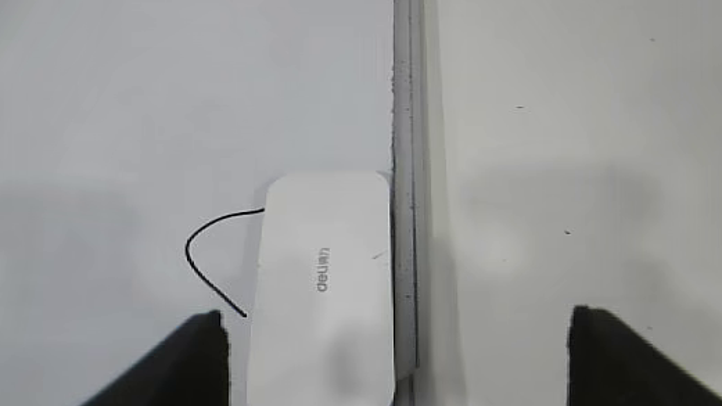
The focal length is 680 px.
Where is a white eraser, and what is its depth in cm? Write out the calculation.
Location: (326, 304)
Opposite edges: (254, 303), (392, 303)
Apparent size = 392 - 254 = 138 px
Physical size ≈ 6.1 cm
Depth = focal length * physical size / apparent size = 680 * 6.1 / 138 = 30.1 cm
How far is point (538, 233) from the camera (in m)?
0.363
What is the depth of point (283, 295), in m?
0.302
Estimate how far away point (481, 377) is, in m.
0.319
